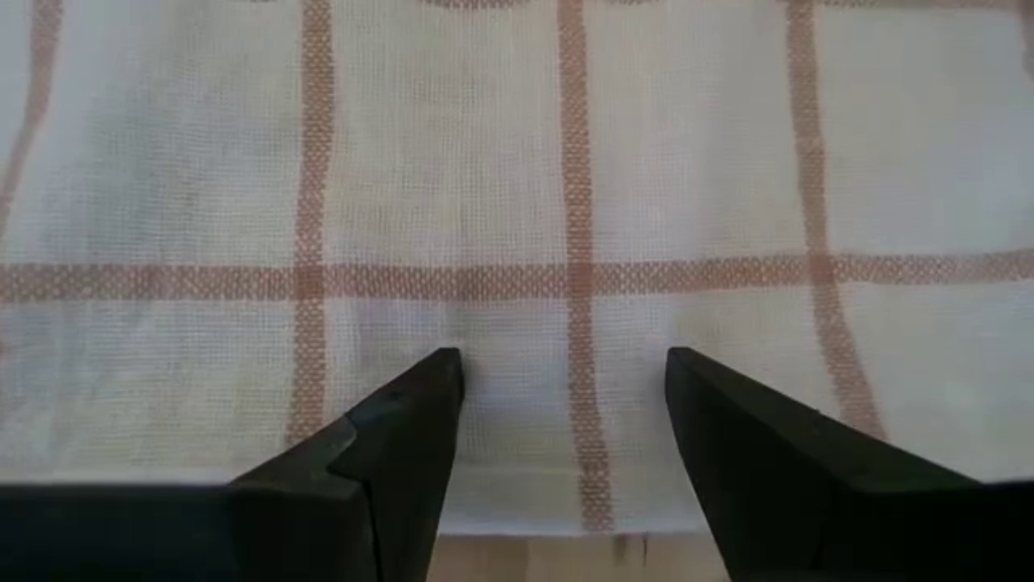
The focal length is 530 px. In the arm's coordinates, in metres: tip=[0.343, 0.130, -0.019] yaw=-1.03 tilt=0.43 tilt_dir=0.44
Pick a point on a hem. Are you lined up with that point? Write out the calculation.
Hem: pixel (533, 526)
Spot straight below the gripper: (565, 379)
Gap right in the picture ≈ -0.007 m
Gap up in the picture ≈ -0.029 m
Picture right, in the arm's axes = (cos(yaw), sin(yaw)) = (cos(-1.03), sin(-1.03)) = (0.515, -0.857)
Picture up, in the arm's axes = (-sin(yaw), cos(yaw)) = (0.857, 0.515)
Move = gap right * picture right + gap up * picture up = -0.007 * (0.515, -0.857) + (-0.029) * (0.857, 0.515) = (-0.028, -0.009) m
Target = tip + move = (0.343, 0.130) + (-0.028, -0.009) = (0.315, 0.121) m
Length of the move = sqrt((-0.028)^2 + (-0.009)^2) = 0.029 m
Lined up (within 0.02 m)? 0.029 >= 0.02, so no
